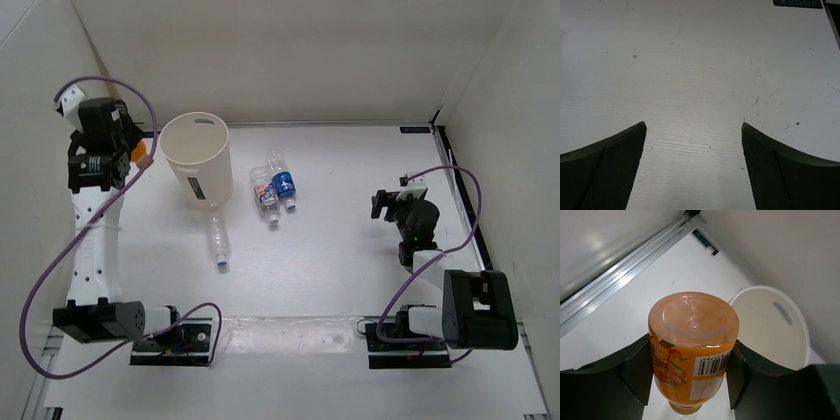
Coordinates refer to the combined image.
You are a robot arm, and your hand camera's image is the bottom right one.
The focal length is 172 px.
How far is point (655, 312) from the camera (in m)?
0.112
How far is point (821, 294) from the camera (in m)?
0.520
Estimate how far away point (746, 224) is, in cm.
52.3
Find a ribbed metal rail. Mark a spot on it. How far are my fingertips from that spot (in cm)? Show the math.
Where the fingertips would meet: pixel (690, 336), depth ≈ 14.9 cm
Ribbed metal rail: pixel (617, 280), depth ≈ 47.7 cm
Ahead = object depth − fingertip depth = 47.7 − 14.9 = 32.8 cm
Right of the fingertips ≈ -21.6 cm
Down from the fingertips ≈ -11.7 cm
Straight-line distance = √(ahead² + right² + down²) = √(32.8² + (-21.6)² + (-11.7)²) = 41.0 cm
